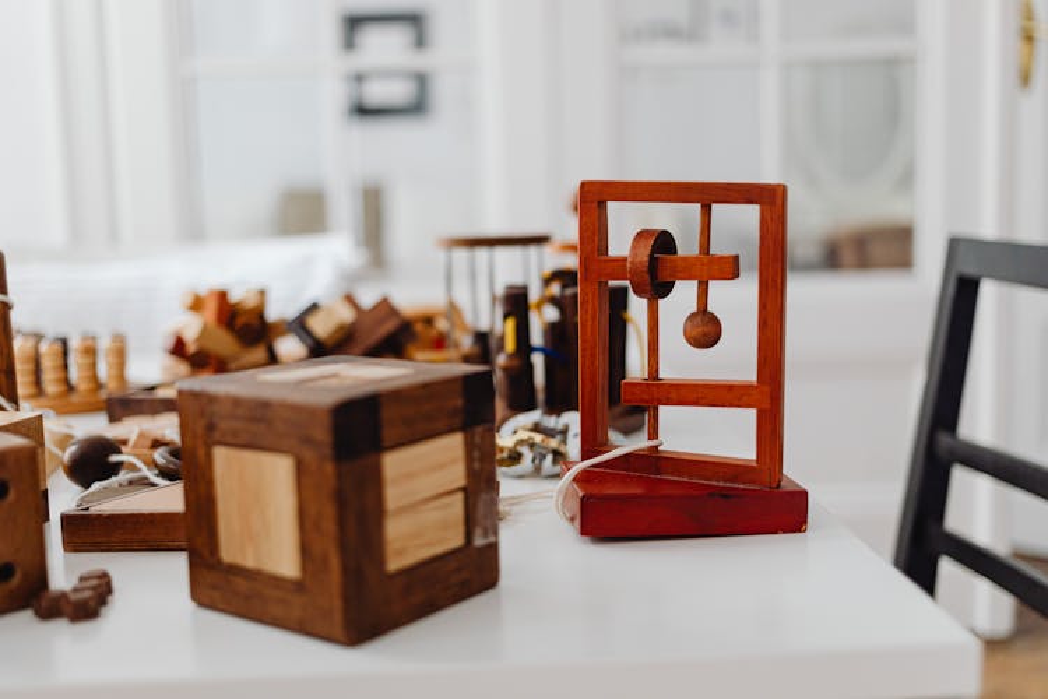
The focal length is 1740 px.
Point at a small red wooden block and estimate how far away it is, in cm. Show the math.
Location: (679, 505)
Edges: (565, 499), (805, 510)
Size in pixels = √((805 - 565)² + (510 - 499)²) = 240 px
Physical size ≈ 11.2 cm
Depth = focal length · physical size / size in pixels = 1740 · 11.2 / 240 = 81.2 cm
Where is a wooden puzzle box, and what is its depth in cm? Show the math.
Location: (341, 491)
Edges: (187, 502), (495, 483)
Size in pixels = √((495 - 187)² + (502 - 483)²) = 309 px
Physical size ≈ 12.6 cm
Depth = focal length · physical size / size in pixels = 1740 · 12.6 / 309 = 71.0 cm
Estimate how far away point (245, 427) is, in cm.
70.5
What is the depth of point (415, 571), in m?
0.72
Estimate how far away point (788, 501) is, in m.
0.81
